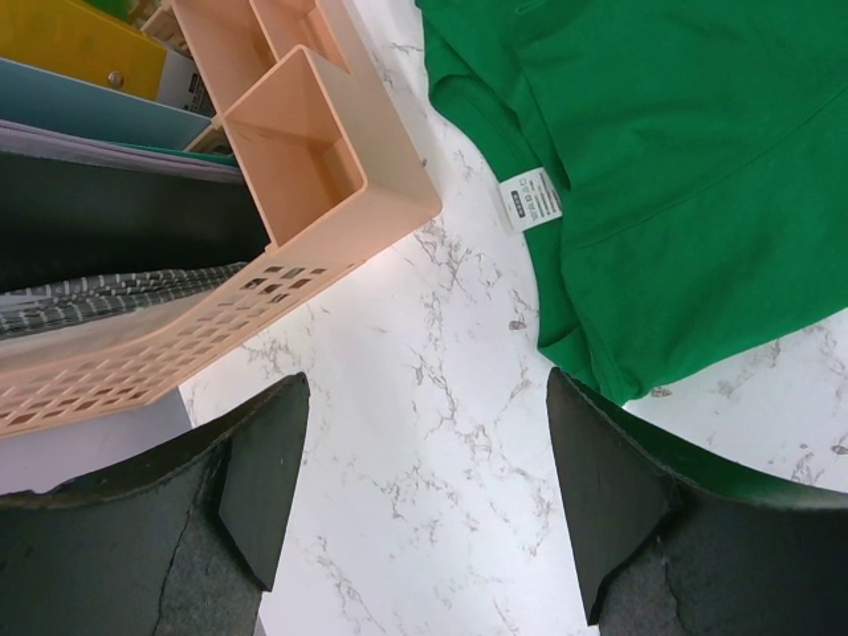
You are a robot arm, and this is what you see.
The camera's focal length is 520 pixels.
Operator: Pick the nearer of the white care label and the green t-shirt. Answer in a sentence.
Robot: Pretty sure it's the green t-shirt.
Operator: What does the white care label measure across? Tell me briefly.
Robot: Around 2.9 cm, I'd say.
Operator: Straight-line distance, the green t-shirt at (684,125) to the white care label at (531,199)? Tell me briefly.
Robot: 8.3 cm
